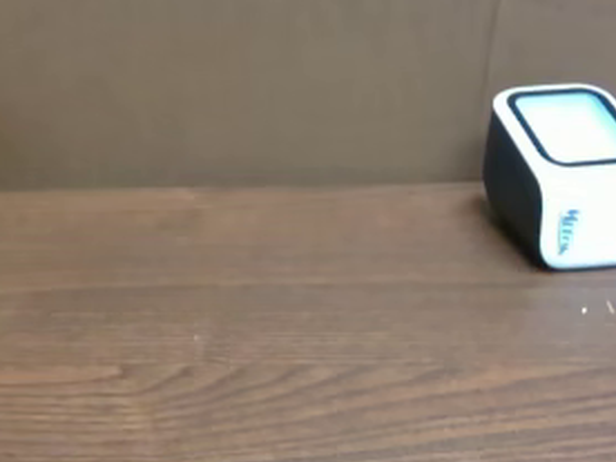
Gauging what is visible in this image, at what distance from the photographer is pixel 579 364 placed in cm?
41.2

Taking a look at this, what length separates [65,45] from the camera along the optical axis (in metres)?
0.58

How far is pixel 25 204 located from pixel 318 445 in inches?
14.39

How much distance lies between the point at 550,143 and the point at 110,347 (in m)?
0.31

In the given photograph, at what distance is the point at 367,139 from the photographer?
62.9 centimetres

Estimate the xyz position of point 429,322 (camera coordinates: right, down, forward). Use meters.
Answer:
(0.071, 0.055, 0.446)

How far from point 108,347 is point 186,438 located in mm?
93

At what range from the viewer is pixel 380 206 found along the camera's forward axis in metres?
0.59

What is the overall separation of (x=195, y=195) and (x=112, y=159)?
0.280 ft

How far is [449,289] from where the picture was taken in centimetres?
48.2

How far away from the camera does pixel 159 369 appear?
39.5cm

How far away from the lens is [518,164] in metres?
0.51

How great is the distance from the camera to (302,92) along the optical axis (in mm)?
609

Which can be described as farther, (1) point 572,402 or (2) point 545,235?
(2) point 545,235

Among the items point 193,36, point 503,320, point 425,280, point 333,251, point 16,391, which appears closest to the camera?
point 16,391

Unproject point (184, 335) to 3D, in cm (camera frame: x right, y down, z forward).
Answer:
(-7.5, 6.3, 42.5)

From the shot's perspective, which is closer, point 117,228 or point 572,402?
point 572,402

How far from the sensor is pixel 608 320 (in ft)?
1.48

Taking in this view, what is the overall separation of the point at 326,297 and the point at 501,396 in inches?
4.97

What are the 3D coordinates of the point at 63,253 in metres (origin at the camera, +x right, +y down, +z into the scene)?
(-0.179, 0.016, 0.512)

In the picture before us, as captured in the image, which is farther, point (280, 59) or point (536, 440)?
point (280, 59)

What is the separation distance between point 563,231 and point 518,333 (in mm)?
89

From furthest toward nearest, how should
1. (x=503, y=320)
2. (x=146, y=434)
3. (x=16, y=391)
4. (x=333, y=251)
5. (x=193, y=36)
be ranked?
(x=193, y=36)
(x=333, y=251)
(x=503, y=320)
(x=16, y=391)
(x=146, y=434)
